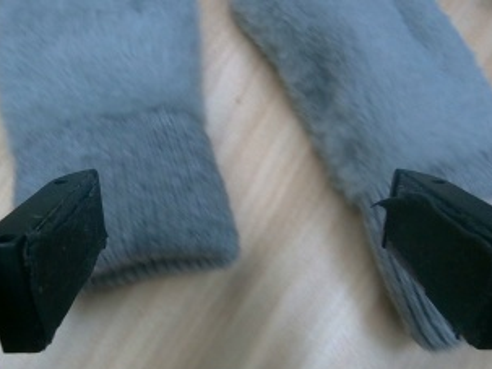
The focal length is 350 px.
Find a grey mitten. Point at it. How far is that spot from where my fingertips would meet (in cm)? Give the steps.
Where the fingertips would meet: pixel (252, 201), depth ≈ 11.2 cm
Grey mitten: pixel (398, 106), depth ≈ 14.0 cm
Ahead = object depth - fingertip depth = 14.0 - 11.2 = 2.8 cm
Right of the fingertips ≈ 6.1 cm
Down from the fingertips ≈ -3.8 cm
Straight-line distance = √(ahead² + right² + down²) = √(2.8² + 6.1² + (-3.8)²) = 7.7 cm
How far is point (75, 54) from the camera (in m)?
0.158
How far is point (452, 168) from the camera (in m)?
0.137
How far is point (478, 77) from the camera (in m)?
0.159
